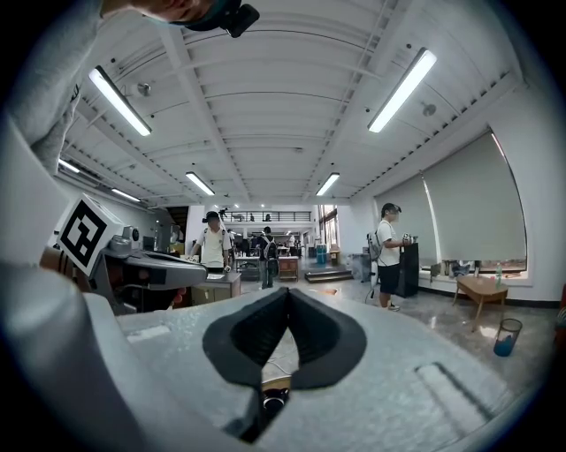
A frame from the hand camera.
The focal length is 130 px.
<question>Which one is farther, camera-wise: pixel 253,163 or pixel 305,106?
(A) pixel 253,163
(B) pixel 305,106</question>
<answer>(A)</answer>
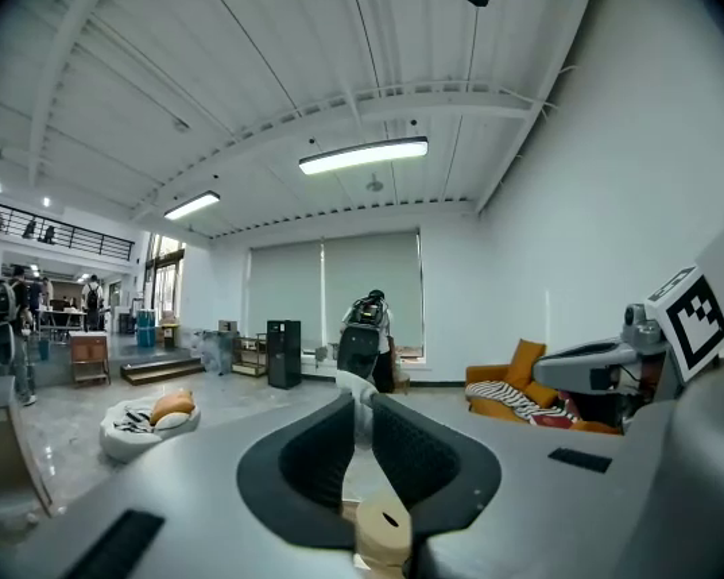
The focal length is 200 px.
<question>Which one is farther, camera-wise: pixel 487,197 or pixel 264,277?
(A) pixel 487,197
(B) pixel 264,277</question>
<answer>(B)</answer>
